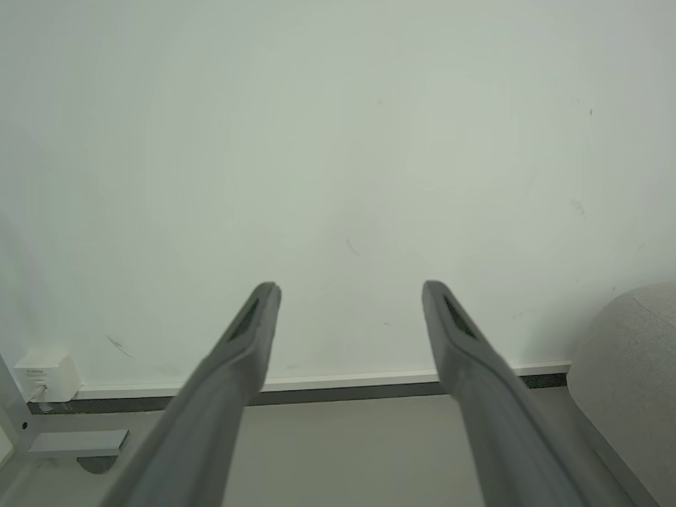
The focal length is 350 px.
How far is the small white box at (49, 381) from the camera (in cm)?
70.6
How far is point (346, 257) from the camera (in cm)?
64.9
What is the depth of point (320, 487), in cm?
61.0
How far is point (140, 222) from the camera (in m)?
0.60
